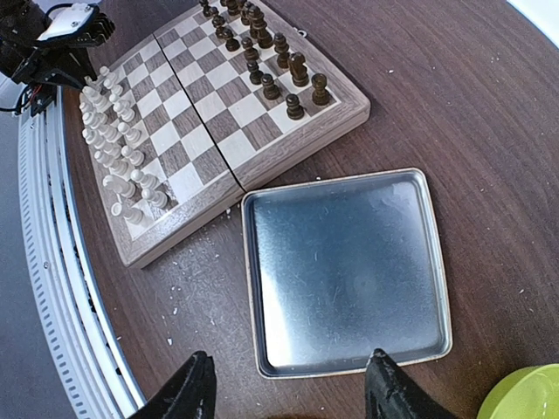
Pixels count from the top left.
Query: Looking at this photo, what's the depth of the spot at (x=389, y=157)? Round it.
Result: 27 centimetres.
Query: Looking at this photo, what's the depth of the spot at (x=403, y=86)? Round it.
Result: 28 centimetres.
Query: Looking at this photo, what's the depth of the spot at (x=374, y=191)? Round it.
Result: 26 centimetres.
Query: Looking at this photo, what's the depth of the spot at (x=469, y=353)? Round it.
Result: 21 centimetres.
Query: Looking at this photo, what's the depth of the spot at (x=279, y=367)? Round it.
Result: 24 centimetres.
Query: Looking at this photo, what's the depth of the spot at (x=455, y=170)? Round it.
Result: 25 centimetres.
